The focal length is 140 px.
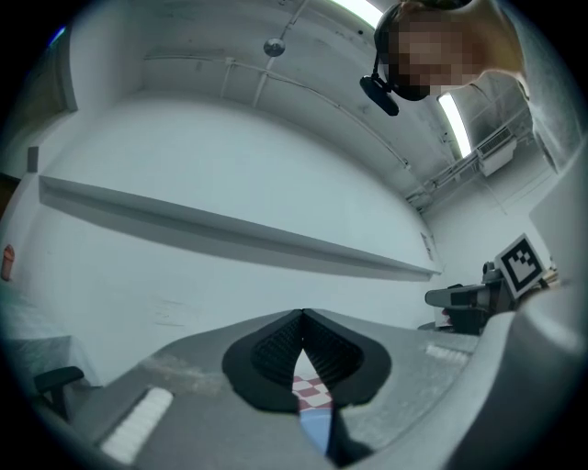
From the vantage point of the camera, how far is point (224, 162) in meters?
0.716

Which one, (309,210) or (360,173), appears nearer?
(309,210)

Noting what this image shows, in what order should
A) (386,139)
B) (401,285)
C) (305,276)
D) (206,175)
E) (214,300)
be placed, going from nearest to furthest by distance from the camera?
(214,300), (206,175), (305,276), (401,285), (386,139)

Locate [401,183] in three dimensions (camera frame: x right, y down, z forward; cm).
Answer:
(197.5, -103.9, 215.2)

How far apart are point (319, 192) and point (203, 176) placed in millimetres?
758

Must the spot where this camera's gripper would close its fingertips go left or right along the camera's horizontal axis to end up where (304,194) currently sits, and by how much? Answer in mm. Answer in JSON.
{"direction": "right", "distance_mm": 46}

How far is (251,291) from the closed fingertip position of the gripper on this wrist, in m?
0.631

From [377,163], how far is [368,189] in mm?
841

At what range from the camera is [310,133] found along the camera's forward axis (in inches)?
58.89

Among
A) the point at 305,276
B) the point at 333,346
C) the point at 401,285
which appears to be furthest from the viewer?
the point at 401,285

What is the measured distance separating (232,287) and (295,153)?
1.129m

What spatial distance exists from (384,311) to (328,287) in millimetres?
664

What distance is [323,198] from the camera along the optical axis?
0.980m

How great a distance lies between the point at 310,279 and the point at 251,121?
148.6 cm

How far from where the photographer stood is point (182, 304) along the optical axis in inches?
18.92

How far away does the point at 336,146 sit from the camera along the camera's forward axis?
67.41 inches

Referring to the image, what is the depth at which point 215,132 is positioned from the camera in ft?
2.596

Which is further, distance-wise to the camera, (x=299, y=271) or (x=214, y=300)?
(x=299, y=271)

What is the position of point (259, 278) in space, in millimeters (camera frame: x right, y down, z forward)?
(-194, 215, 700)

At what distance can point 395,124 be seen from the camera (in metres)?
1.417

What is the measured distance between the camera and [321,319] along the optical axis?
0.086 m

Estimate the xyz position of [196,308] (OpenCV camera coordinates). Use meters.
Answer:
(-0.451, 0.321, 0.503)

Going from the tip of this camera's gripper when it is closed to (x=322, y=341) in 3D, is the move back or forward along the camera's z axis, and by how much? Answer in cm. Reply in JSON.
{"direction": "back", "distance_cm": 3.1}

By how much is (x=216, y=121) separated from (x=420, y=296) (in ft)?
9.948

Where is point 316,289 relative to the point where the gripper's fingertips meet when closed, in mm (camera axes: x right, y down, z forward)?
(116, 269, 714)

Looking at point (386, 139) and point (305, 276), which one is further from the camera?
point (386, 139)

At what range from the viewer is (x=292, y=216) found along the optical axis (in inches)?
30.32
